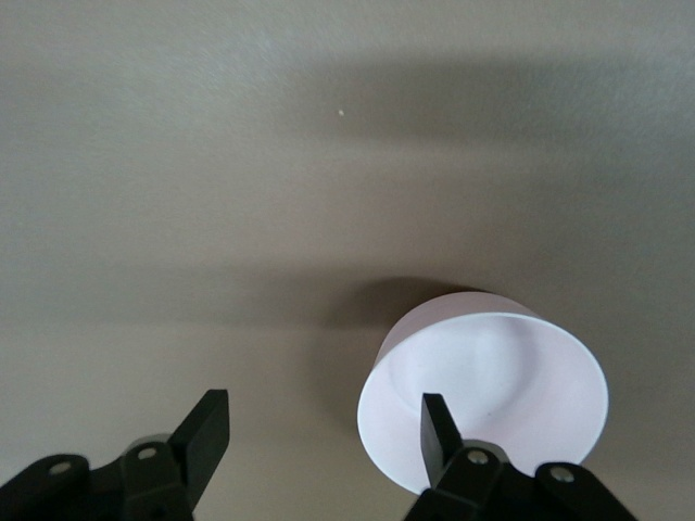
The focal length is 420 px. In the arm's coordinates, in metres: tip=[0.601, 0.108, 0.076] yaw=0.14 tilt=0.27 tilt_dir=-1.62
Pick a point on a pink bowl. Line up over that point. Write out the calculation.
Pink bowl: at (510, 369)
Where the gripper would land: (339, 324)
Gap right in the image ≈ 0.099 m
Gap up in the image ≈ -0.028 m
Image right, in the arm's axes = (cos(yaw), sin(yaw)) = (cos(0.14), sin(0.14)) = (0.990, 0.140)
Image up, in the arm's axes = (-sin(yaw), cos(yaw)) = (-0.140, 0.990)
Move = gap right · image right + gap up · image up = 0.099 · (0.990, 0.140) + (-0.028) · (-0.140, 0.990) = (0.102, -0.014) m
Goal = tip + move = (0.601, 0.108) + (0.102, -0.014) = (0.703, 0.094) m
Distance to move = √(0.102² + (-0.014)²) = 0.103 m
Lined up before the move (within 0.02 m)? 0.103 ≥ 0.02, so no
